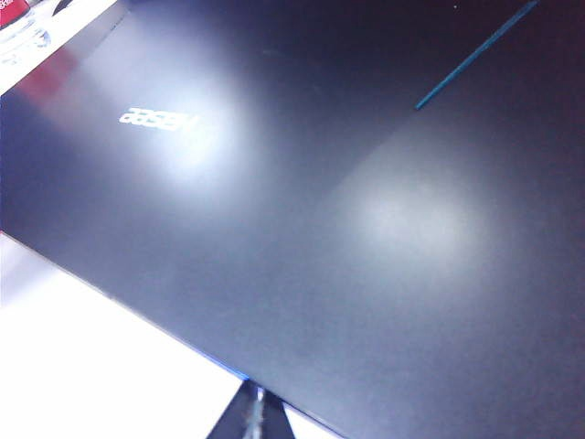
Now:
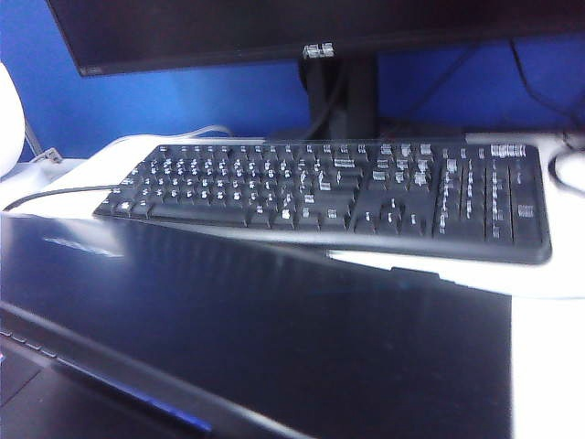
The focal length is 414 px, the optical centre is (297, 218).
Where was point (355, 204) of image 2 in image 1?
out of view
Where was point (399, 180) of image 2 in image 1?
out of view
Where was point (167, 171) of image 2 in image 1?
out of view
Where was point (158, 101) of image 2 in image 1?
out of view
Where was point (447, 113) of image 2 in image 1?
out of view
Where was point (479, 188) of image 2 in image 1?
out of view
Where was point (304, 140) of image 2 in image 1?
out of view
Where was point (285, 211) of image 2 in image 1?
out of view
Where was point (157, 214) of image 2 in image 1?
out of view
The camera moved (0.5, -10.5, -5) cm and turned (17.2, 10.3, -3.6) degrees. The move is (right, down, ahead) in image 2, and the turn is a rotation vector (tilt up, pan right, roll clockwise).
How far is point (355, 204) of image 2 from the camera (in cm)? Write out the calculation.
Match in image 1: out of view, so can't triangulate
Depth by eye ≈ 38.2 cm
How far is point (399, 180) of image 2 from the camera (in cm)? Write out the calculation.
Match in image 1: out of view, so can't triangulate
Depth by eye ≈ 39.2 cm
